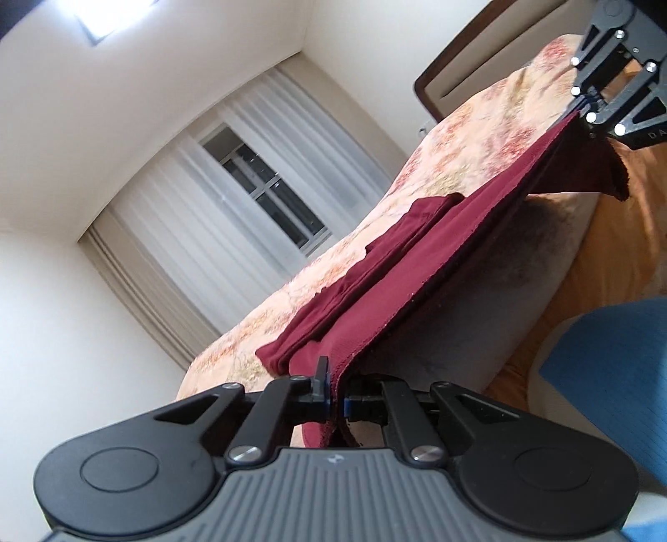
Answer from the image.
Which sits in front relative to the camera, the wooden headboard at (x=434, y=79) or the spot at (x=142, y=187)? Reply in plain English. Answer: The nearer one is the wooden headboard at (x=434, y=79).
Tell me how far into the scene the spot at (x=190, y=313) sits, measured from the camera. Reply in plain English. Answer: 2.80m from the camera.
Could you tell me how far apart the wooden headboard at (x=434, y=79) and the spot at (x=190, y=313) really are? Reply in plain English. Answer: That's roughly 2.96m.
